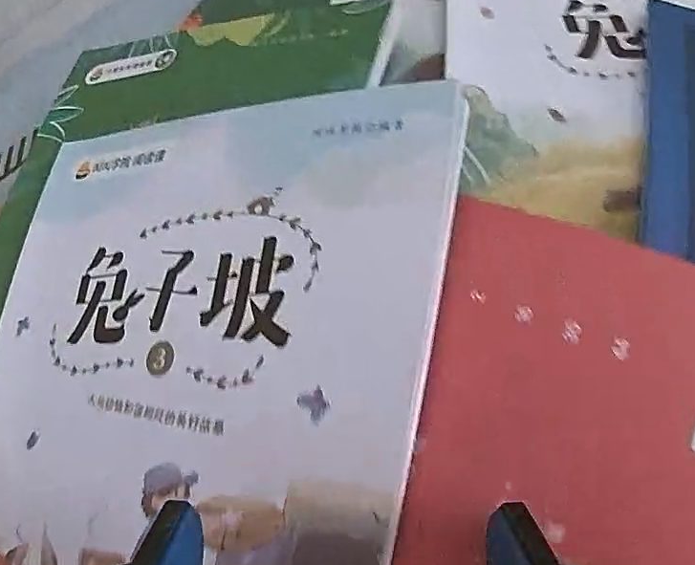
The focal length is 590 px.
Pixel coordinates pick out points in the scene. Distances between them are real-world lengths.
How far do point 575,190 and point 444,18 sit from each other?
9.4cm

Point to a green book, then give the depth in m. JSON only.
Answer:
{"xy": [228, 68], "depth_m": 0.207}

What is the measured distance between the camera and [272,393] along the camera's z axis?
142mm

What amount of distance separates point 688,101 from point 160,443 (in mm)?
187

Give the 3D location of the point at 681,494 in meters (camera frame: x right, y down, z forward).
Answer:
(0.073, 0.044, 0.108)

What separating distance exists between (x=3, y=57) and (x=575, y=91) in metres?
0.446

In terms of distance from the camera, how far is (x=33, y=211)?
22.0 cm

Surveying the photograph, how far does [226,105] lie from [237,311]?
0.084 metres

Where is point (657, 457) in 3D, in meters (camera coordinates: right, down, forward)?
(0.069, 0.037, 0.113)

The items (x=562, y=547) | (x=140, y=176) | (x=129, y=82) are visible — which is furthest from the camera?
(x=129, y=82)

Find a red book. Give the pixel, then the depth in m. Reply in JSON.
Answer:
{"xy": [638, 451], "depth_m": 0.115}

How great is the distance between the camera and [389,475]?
0.406 ft

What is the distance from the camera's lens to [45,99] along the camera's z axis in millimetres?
326

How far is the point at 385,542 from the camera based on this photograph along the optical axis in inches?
4.69

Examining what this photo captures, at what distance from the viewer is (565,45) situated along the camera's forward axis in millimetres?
183

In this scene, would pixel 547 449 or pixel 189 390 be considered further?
pixel 189 390

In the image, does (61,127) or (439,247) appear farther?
(61,127)

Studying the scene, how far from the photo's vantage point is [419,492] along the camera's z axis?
129mm

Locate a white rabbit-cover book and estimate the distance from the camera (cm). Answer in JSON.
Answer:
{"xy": [218, 356], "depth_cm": 15.2}

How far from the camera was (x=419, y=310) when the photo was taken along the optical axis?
13.4 cm
